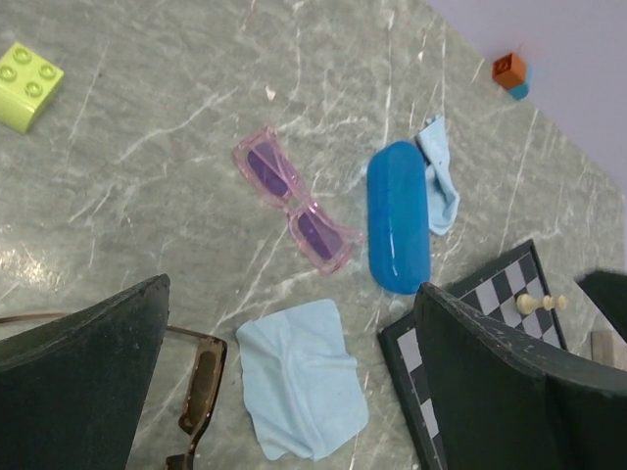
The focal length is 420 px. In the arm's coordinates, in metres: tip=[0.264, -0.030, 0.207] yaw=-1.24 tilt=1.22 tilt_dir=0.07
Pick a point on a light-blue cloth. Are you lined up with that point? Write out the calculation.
Light-blue cloth: at (301, 386)
Spot straight below the gripper: (145, 315)
Gap right in the picture ≈ 0.137 m
Gap up in the picture ≈ -0.054 m
Picture right, in the arm's axes = (cos(yaw), sin(yaw)) = (cos(-1.24), sin(-1.24)) = (0.325, -0.946)
Picture up, in the arm's axes = (-sin(yaw), cos(yaw)) = (0.946, 0.325)
Move = gap right × picture right + gap up × picture up = 0.137 × (0.325, -0.946) + (-0.054) × (0.946, 0.325) = (-0.007, -0.147) m
Goal = tip + move = (0.264, -0.030) + (-0.007, -0.147) = (0.257, -0.177) m
Length of the move = √((-0.007)² + (-0.147)²) = 0.147 m
Lined up (within 0.02 m)? 0.147 ≥ 0.02, so no
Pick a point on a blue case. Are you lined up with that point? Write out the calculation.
Blue case: at (396, 190)
Spot straight below the gripper: (145, 315)
Gap right in the picture ≈ 0.222 m
Gap up in the picture ≈ 0.132 m
Picture right, in the arm's axes = (cos(yaw), sin(yaw)) = (cos(-1.24), sin(-1.24)) = (0.325, -0.946)
Picture up, in the arm's axes = (-sin(yaw), cos(yaw)) = (0.946, 0.325)
Move = gap right × picture right + gap up × picture up = 0.222 × (0.325, -0.946) + 0.132 × (0.946, 0.325) = (0.197, -0.167) m
Goal = tip + move = (0.264, -0.030) + (0.197, -0.167) = (0.461, -0.197) m
Length of the move = √(0.197² + (-0.167)²) = 0.258 m
Lined up (within 0.02 m)? 0.258 ≥ 0.02, so no
